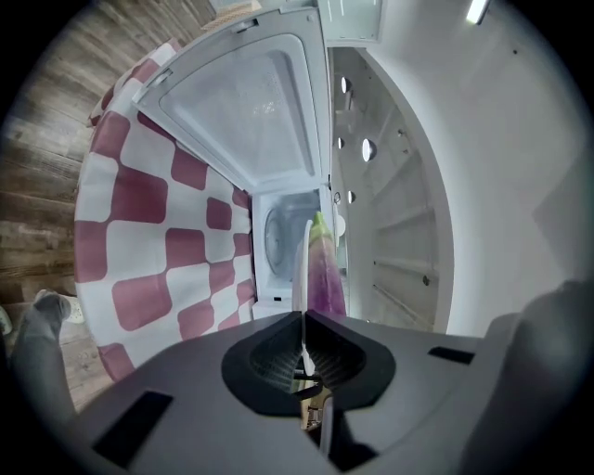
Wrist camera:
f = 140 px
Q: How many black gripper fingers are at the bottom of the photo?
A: Two
Q: What distance is the point at column 407, row 165 from the camera at? A rough figure will do.
A: 2.6 metres
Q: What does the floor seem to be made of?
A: Wood, or wood-look planks
Q: What is the direct line distance between the point at column 407, row 160 and the point at column 221, row 221? A rough figure will do.
A: 4.0 metres
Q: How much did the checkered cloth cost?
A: Can't tell from the photo
